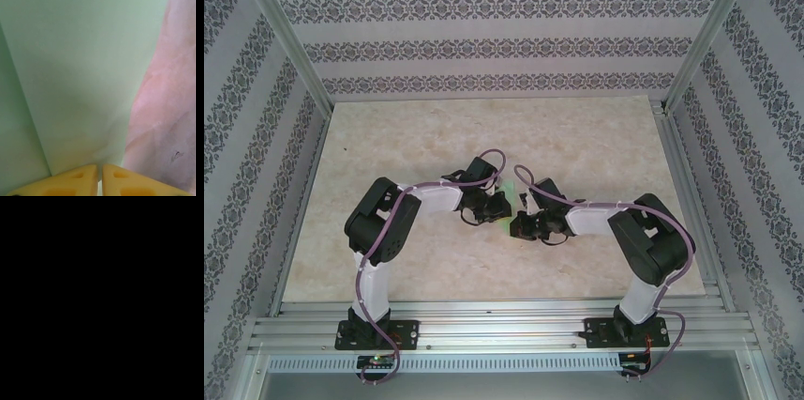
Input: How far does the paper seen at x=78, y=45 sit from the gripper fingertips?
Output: Approx. 5.7 cm
